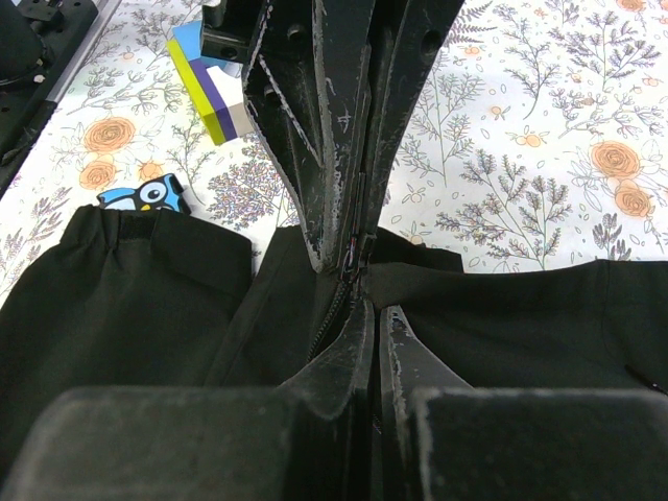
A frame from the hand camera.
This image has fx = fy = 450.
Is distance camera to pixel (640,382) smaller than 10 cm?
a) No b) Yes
a) No
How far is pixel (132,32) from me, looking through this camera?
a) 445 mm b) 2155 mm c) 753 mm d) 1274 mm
a) 445 mm
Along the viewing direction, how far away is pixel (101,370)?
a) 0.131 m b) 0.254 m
b) 0.254 m
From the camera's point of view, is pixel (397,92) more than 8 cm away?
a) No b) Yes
b) Yes
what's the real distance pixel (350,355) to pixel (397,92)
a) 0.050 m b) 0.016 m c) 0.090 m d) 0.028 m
c) 0.090 m
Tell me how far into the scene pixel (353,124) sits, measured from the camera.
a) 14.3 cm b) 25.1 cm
a) 14.3 cm
